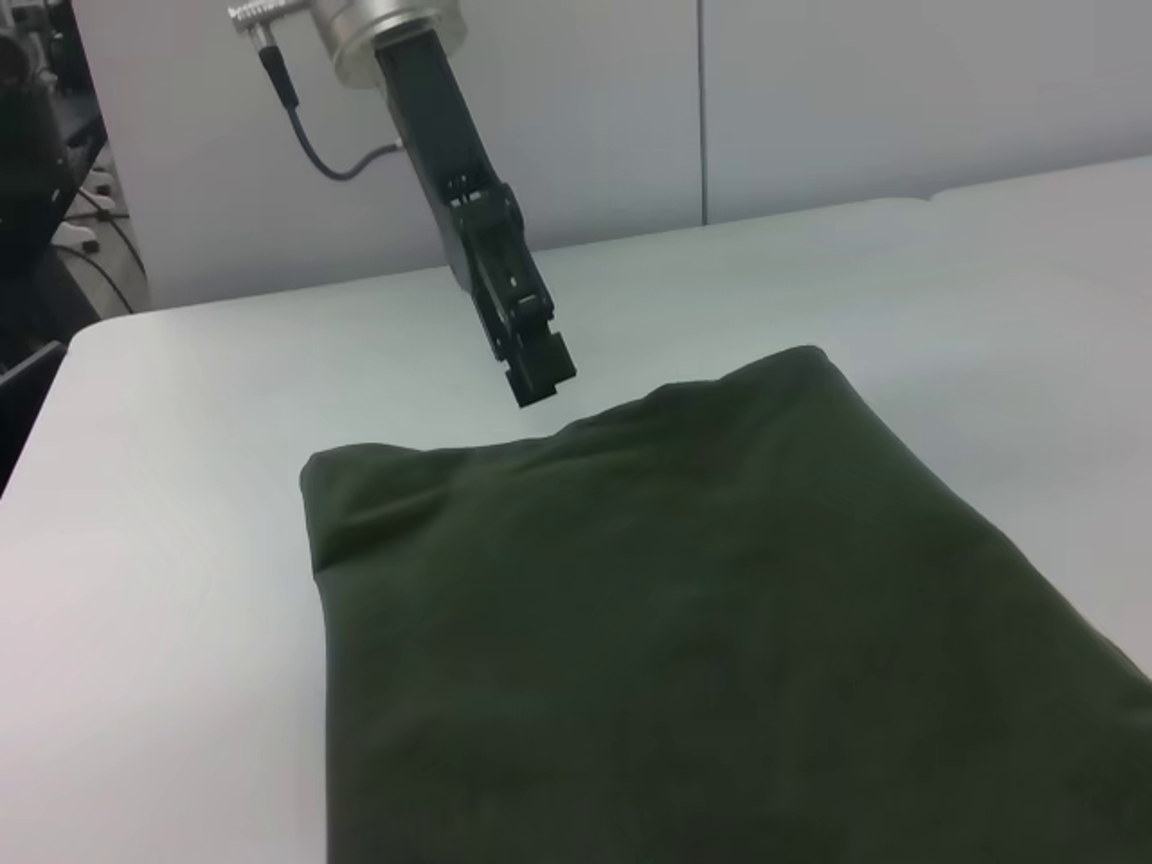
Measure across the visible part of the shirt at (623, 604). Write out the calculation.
Real size ≈ 25.8 cm
Opposite edges: (323, 604), (1071, 604)
Size in the image = 1071 − 323 = 748 px
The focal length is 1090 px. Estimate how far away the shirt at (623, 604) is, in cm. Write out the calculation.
Distance from the camera = focal length × real size ÷ size in the image = 1090 × 25.8 ÷ 748 = 37.6 cm
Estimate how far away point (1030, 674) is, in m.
0.335
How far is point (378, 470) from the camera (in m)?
0.475
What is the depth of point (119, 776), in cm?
33.3
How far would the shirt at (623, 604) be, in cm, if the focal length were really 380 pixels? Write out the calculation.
Distance from the camera = focal length × real size ÷ size in the image = 380 × 25.8 ÷ 748 = 13.1 cm
